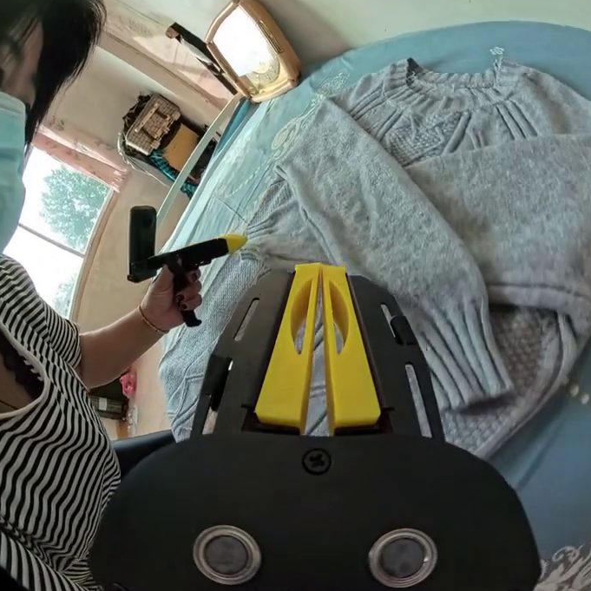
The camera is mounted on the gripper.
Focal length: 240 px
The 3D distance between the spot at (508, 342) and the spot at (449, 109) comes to 0.267 m.
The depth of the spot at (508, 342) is 0.125 m.
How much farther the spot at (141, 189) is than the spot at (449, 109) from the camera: 2.148 m.
